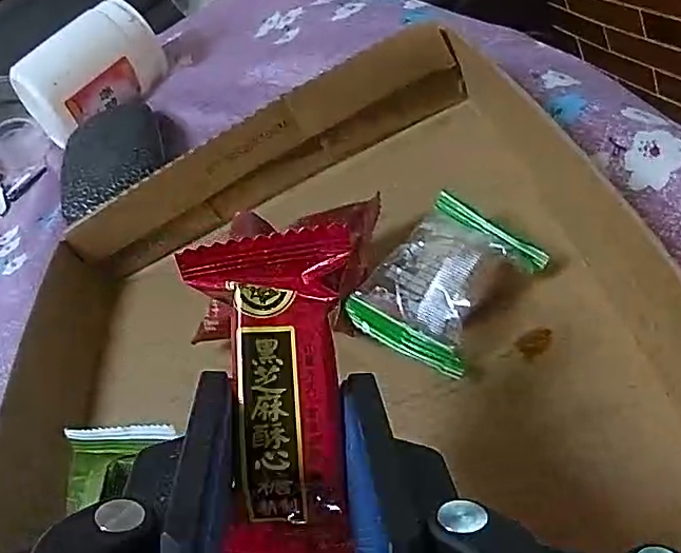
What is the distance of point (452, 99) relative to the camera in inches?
10.83

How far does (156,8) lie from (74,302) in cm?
127.9

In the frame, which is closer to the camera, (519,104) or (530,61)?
(519,104)

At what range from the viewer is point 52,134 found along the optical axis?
19.23 inches

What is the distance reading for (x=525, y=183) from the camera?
223 millimetres

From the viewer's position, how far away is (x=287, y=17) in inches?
18.18

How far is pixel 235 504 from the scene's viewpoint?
10.9cm

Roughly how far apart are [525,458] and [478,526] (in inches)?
3.15

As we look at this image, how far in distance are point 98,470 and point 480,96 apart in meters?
0.199

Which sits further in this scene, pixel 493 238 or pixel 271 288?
pixel 493 238

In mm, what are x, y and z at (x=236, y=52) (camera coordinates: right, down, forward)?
(-76, -168, 461)

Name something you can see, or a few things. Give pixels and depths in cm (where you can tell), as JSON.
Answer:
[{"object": "box", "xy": [638, 402], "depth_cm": 15.1}, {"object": "black label", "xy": [285, 392], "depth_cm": 11.5}, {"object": "green-edged clear packet", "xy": [443, 281]}]

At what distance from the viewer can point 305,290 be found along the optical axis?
0.409 feet

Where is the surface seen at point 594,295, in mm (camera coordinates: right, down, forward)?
(74, 6, 179)

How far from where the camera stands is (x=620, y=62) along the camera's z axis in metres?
0.982

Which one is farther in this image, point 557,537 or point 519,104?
point 519,104

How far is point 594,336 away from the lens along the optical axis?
0.558 feet

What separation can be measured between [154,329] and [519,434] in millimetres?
164
